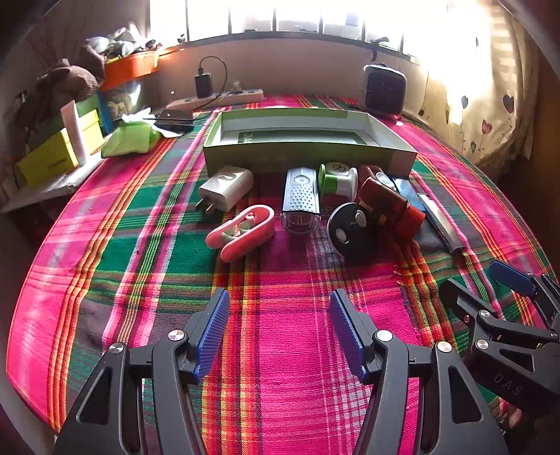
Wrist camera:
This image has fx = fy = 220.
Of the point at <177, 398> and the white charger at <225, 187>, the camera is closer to the point at <177, 398>.
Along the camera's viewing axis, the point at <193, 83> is 20.7 inches out.
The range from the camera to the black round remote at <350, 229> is 5.6 inches.
